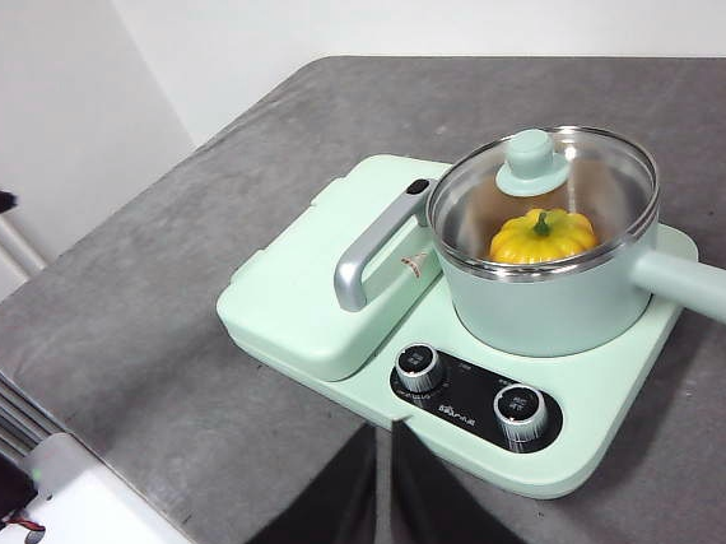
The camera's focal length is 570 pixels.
If a caption for this image read 'the lid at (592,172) is on the right, the chrome handle is on the left', would the caption contain an error?
no
To push the chrome handle away from the lid, which side of the chrome handle does my hand go on, left or right, from the camera's view?
right
With y pointing up, when moving the mouse from the lid to the chrome handle, is the vertical offset negative or positive?
negative
